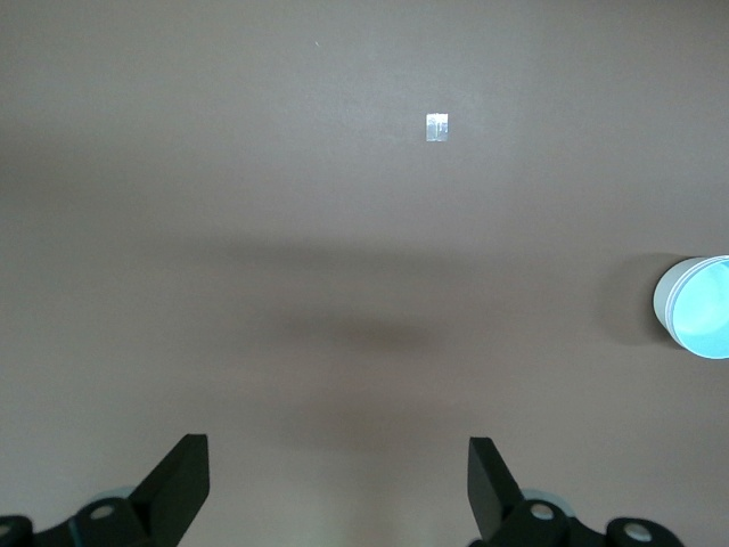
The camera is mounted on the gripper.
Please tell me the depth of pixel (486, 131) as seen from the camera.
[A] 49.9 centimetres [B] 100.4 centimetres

[A] 49.9 centimetres

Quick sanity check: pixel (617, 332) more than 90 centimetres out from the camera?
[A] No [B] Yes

[A] No

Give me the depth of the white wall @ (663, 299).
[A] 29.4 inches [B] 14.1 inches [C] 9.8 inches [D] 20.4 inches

[D] 20.4 inches

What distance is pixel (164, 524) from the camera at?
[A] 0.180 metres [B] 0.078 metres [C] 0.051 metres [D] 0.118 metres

[D] 0.118 metres

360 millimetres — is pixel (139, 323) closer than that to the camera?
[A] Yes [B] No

[B] No

